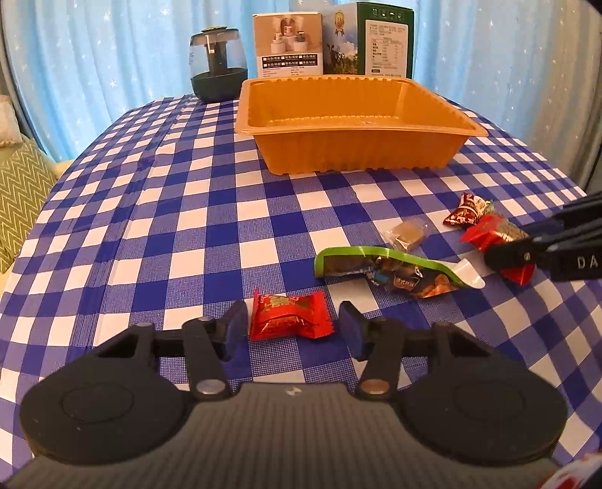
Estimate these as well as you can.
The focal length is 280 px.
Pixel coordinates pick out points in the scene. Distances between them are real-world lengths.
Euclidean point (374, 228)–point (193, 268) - 150 millimetres.
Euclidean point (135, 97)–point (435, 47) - 1045 millimetres.
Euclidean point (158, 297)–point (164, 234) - 70 millimetres.
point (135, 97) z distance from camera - 810 millimetres.
